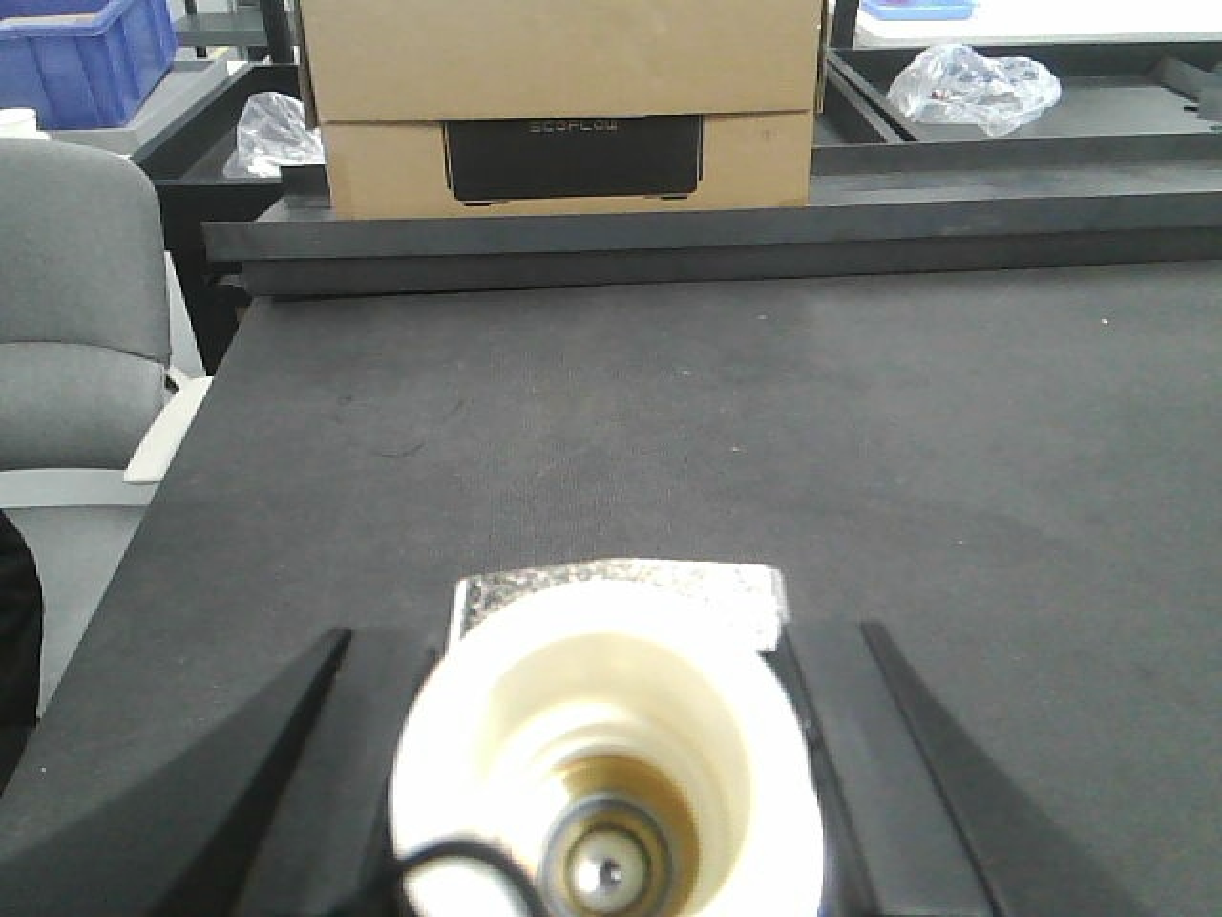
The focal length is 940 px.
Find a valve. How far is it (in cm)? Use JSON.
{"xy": [613, 746], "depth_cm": 10.9}
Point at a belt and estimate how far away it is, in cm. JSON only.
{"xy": [762, 421], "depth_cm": 76.2}
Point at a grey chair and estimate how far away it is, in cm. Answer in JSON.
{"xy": [79, 306], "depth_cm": 108.7}
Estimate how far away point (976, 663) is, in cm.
55.3
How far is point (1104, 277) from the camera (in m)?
0.966
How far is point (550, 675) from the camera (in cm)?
10.8
